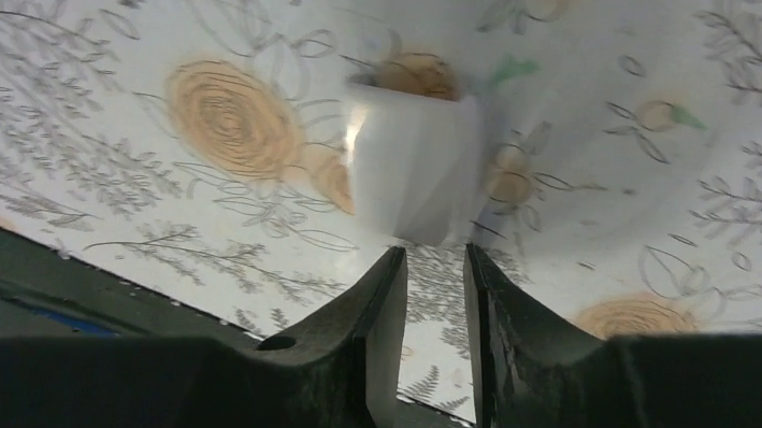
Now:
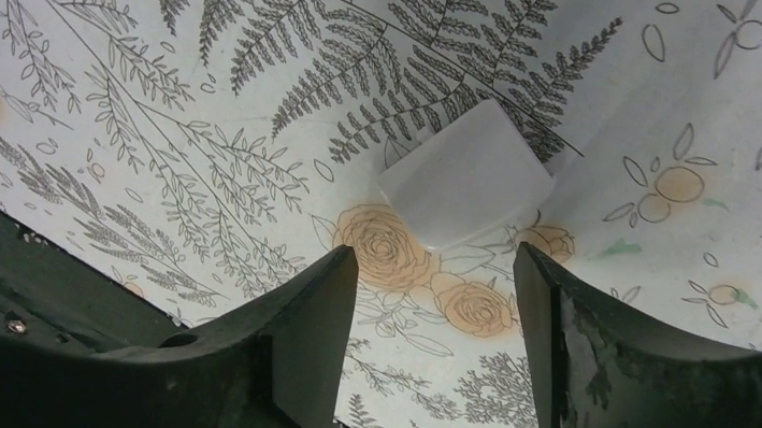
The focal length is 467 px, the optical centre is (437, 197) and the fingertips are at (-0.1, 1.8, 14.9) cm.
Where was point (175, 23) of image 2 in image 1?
out of view
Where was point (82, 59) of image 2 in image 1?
out of view
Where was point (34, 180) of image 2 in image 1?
out of view
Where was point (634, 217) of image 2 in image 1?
[520, 18]
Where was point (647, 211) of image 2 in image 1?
[534, 4]
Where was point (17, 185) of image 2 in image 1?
out of view
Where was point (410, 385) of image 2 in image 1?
[324, 290]
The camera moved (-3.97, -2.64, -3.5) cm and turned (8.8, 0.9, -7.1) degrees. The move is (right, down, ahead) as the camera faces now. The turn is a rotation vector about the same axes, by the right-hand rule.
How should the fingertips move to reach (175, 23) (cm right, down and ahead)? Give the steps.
Match in image 1: out of view, so can't triangulate
Depth by eye ≈ 14.2 cm
Right of the camera ≈ -8.1 cm
Down from the camera ≈ -5.4 cm
Offset = (right, down, depth) − fingertips = (-8.1, -5.4, 14.2) − (-0.1, 1.8, 14.9) = (-8.0, -7.2, -0.7) cm
Is that point where the fingertips would close? no
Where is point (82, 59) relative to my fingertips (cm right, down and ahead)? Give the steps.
Match in image 1: out of view, so can't triangulate
Depth by eye ≈ 15.8 cm
Right of the camera ≈ -12.2 cm
Down from the camera ≈ -4.7 cm
Offset = (right, down, depth) − fingertips = (-12.2, -4.7, 15.8) − (-0.1, 1.8, 14.9) = (-12.1, -6.5, 0.9) cm
Is that point where the fingertips would close? no
